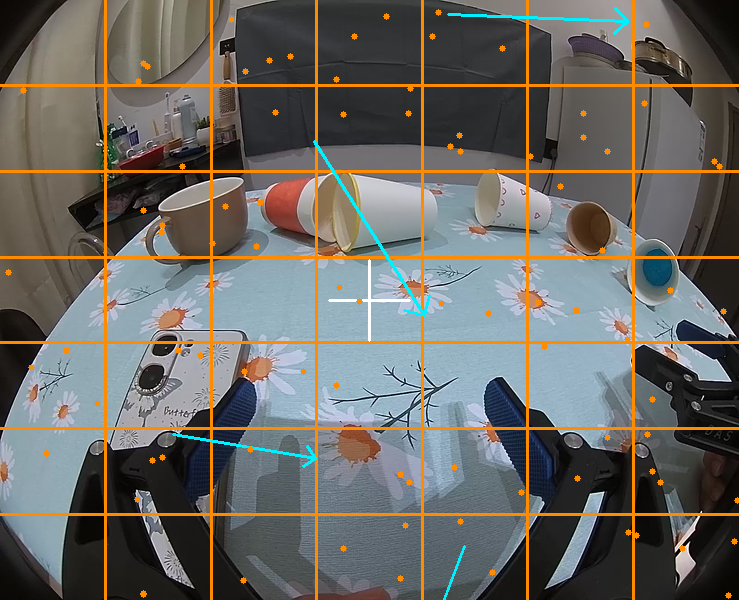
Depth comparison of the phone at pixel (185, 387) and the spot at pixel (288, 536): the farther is the phone at pixel (185, 387).
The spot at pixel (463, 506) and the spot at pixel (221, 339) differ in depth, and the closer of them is the spot at pixel (463, 506).
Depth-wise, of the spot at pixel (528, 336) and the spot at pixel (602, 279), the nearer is the spot at pixel (528, 336).
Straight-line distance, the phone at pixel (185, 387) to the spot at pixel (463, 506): 157mm.
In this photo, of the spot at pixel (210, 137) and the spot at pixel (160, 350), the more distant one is the spot at pixel (210, 137).
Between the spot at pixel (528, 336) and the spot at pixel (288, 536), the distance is 194mm.
